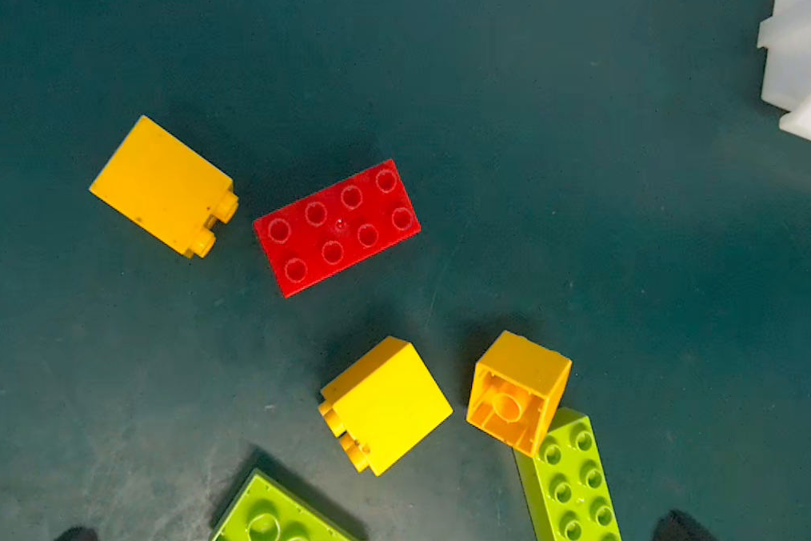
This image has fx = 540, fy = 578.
What's the remaining forward stroke to the yellow brick near (x=159, y=187) in meters? Leave out the unit. 0.115
Sideways move to line up with the yellow brick near (x=159, y=187), please. (Unit: meters) left: 0.077
vertical offset of the yellow brick near (x=159, y=187) from the tool axis in the gripper frame in meters? up: 0.007
